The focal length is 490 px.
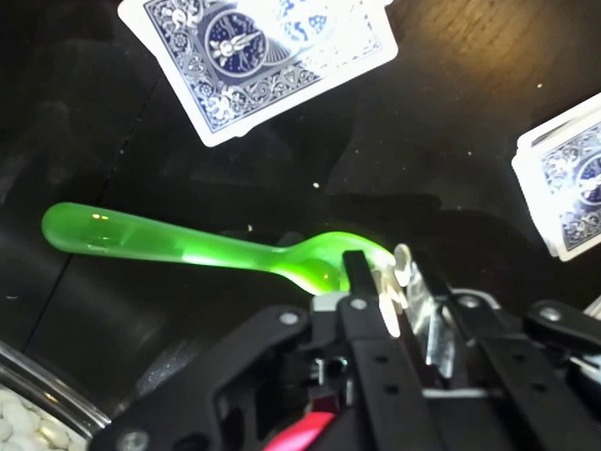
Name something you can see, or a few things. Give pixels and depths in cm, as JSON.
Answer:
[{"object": "scoop", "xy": [326, 251], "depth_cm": 22.4}, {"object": "green plastic spoon", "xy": [229, 253], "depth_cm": 22.1}, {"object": "white seed", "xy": [401, 265], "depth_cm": 16.8}]

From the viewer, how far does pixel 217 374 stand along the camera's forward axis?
0.325 feet

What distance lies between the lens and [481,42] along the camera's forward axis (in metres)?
0.207

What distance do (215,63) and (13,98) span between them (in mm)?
80

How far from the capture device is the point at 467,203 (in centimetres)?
23.3

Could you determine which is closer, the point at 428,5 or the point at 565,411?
the point at 565,411

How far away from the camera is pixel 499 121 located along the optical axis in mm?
220

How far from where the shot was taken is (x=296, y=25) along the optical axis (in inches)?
7.67

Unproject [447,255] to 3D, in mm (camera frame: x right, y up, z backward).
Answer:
(72, -14, -241)

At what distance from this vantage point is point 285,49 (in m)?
0.198

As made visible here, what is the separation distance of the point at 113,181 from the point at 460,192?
0.156m

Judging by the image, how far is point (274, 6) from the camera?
7.54 inches

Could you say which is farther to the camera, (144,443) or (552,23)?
(552,23)

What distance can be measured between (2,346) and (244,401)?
0.599 feet

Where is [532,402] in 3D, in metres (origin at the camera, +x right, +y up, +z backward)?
(0.040, -0.030, -0.084)

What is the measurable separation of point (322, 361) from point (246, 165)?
114mm

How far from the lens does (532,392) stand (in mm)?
87

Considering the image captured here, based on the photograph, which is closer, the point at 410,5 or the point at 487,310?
the point at 487,310
